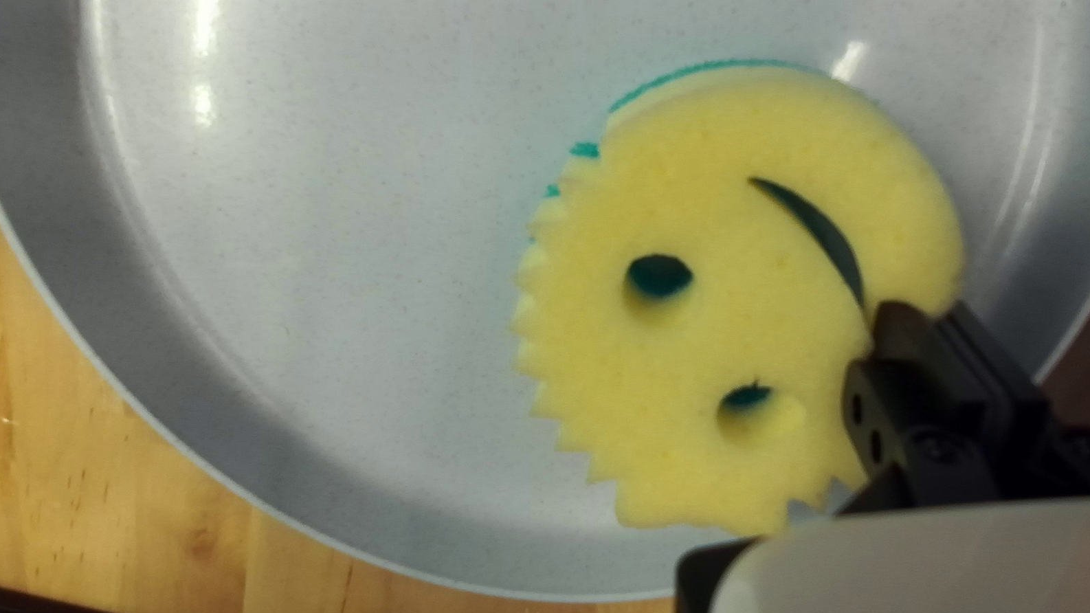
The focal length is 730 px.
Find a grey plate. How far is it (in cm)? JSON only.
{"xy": [267, 165], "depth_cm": 17.7}
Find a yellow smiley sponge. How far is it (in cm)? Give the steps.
Pixel: (693, 323)
Edges: (616, 513), (833, 79)
Size in pixels = √((833 − 616)² + (513 − 79)²) = 485 px
Actual size ≈ 9.9 cm
Distance from the camera = focal length × actual size ÷ size in pixels = 730 × 9.9 ÷ 485 = 14.9 cm
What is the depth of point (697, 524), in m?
0.166
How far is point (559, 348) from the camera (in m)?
0.150
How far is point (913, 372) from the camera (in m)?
0.134
